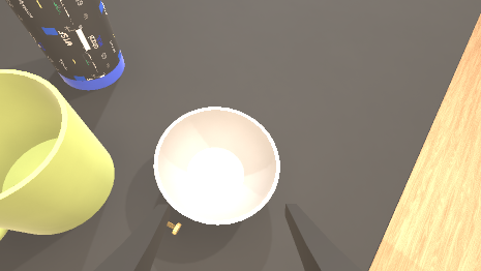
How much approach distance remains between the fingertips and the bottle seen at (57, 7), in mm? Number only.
82

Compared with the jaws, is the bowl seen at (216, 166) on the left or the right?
left

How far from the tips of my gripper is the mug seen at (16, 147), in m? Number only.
0.198

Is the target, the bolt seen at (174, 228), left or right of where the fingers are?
left

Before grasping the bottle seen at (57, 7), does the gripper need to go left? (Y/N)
Y.

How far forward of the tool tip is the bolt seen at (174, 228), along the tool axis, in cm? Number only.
5.5

